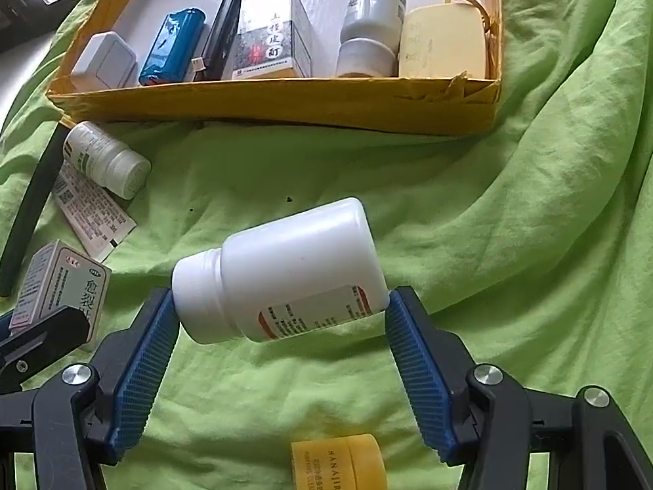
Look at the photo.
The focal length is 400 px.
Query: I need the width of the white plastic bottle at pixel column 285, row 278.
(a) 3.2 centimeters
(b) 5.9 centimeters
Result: a
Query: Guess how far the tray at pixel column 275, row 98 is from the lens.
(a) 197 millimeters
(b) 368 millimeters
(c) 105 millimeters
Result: a
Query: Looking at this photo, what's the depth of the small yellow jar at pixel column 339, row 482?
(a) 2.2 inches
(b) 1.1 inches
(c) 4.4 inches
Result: c
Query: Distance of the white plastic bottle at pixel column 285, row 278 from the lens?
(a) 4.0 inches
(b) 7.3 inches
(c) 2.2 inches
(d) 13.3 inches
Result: a
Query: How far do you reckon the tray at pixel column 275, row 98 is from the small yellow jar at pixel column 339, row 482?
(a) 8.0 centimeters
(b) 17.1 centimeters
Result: b
